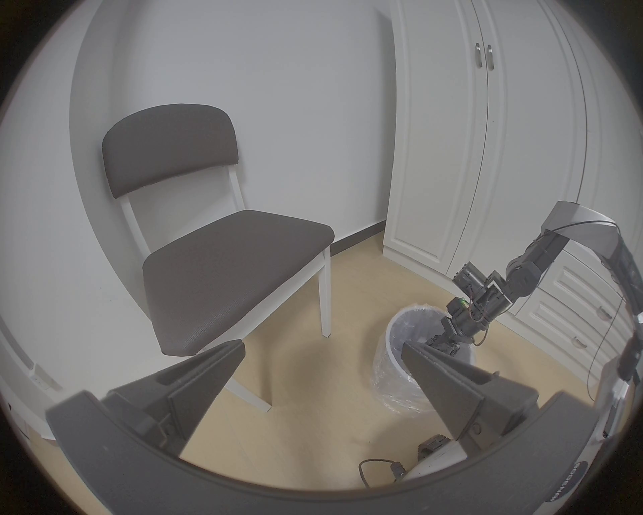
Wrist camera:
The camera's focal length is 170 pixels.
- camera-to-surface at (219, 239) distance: 373 mm
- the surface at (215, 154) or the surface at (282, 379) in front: the surface at (215, 154)
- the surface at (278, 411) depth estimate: 403 mm
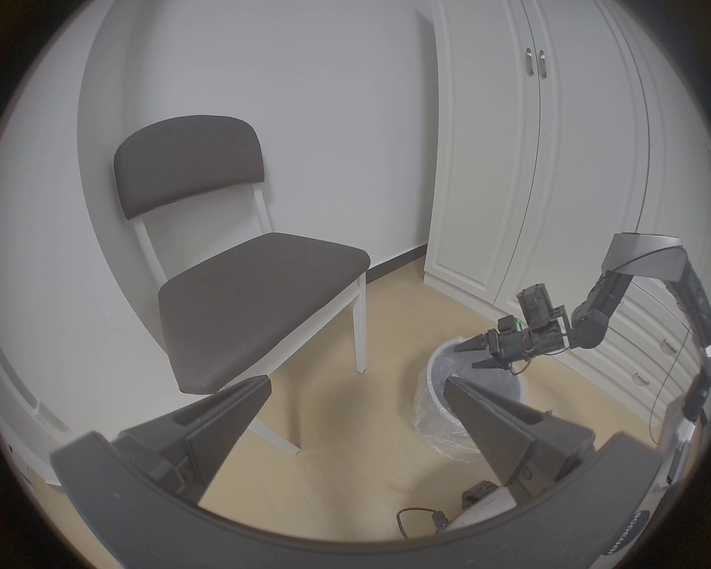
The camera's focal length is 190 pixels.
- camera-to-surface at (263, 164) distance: 509 mm
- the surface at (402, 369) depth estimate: 628 mm
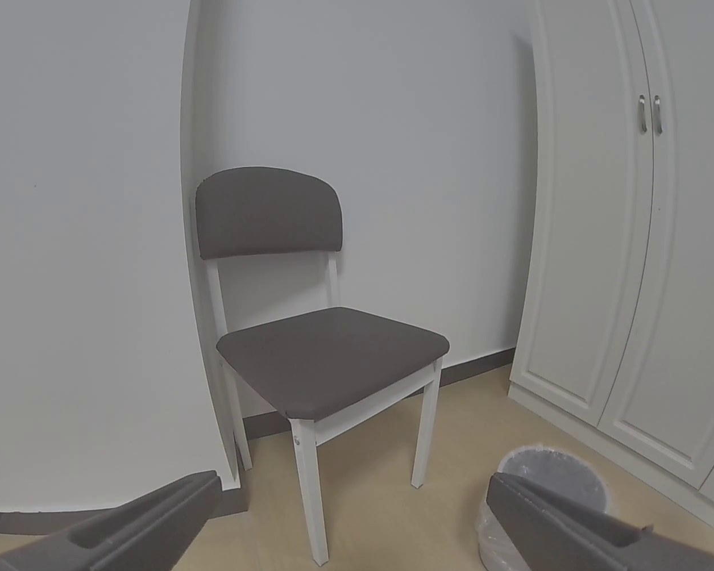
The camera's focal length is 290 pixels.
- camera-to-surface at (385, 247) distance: 959 mm
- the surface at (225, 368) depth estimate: 654 mm
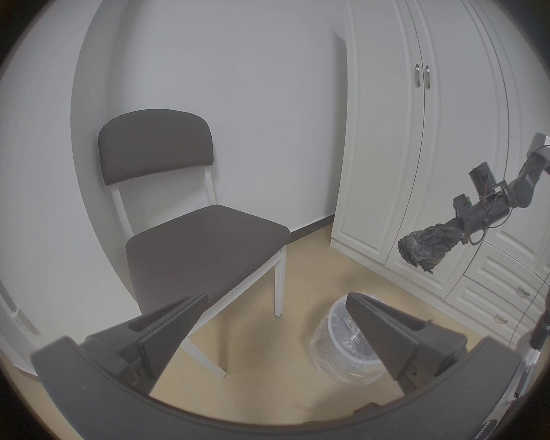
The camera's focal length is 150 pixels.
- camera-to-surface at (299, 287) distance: 760 mm
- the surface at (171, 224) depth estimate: 437 mm
